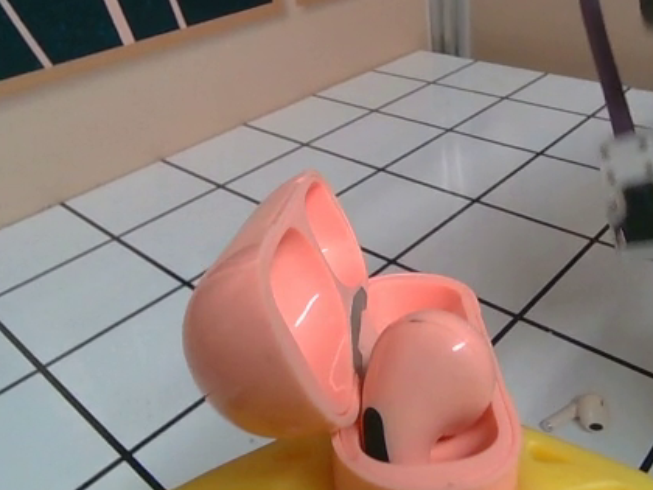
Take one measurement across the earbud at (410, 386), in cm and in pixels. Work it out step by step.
Physical span ≈ 1.5 cm
Opposite edges: (362, 385), (493, 390)
Span in the image = √((493 - 362)² + (390 - 385)²) = 131 px
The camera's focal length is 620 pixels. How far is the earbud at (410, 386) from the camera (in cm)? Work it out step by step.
Distance from the camera = focal length · physical span / span in the image = 620 · 1.5 / 131 = 7.1 cm
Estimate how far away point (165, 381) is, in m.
0.342
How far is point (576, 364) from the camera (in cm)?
32.9
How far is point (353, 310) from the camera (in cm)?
8.8
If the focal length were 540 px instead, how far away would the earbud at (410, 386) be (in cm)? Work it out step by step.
Distance from the camera = focal length · physical span / span in the image = 540 · 1.5 / 131 = 6.2 cm
